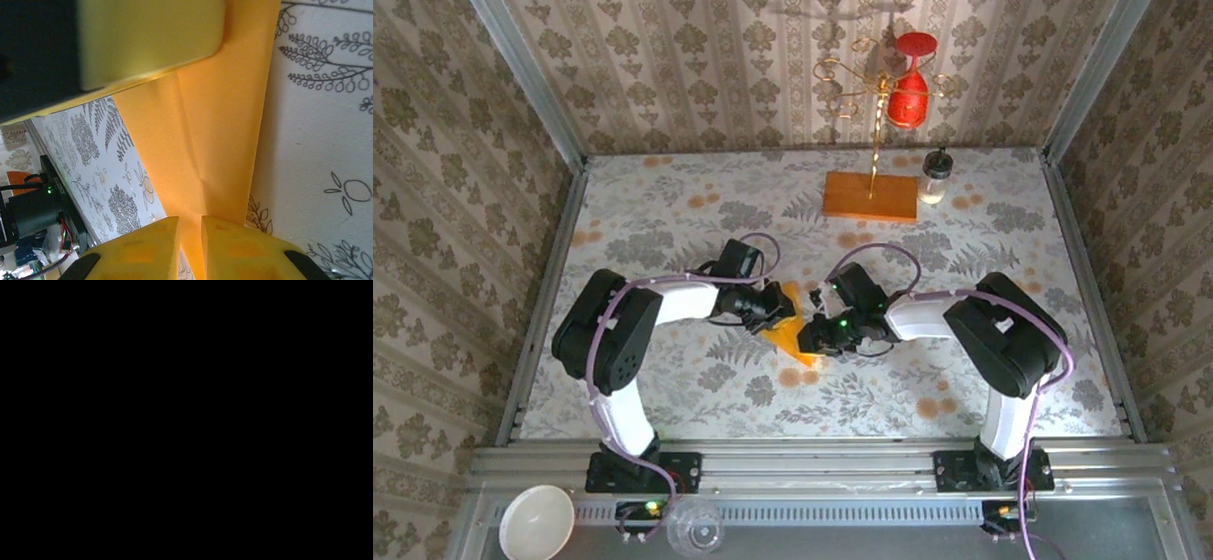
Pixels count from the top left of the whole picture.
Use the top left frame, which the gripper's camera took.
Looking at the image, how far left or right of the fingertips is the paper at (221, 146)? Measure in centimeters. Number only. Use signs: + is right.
1.1
